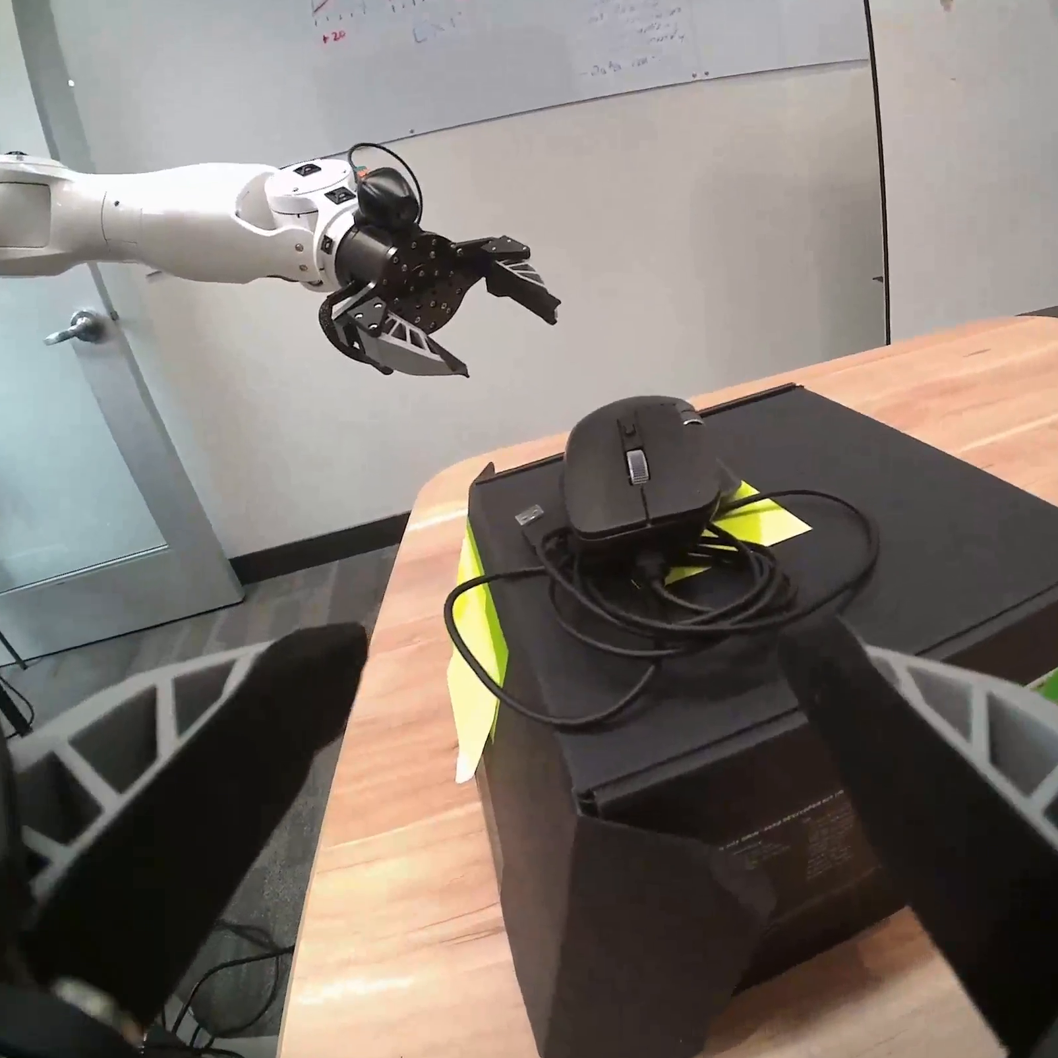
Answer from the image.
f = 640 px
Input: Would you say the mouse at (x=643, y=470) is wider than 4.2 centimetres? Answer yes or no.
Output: yes
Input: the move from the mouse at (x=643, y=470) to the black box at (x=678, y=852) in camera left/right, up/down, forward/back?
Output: right by 0.1 centimetres, down by 9.8 centimetres, back by 8.0 centimetres
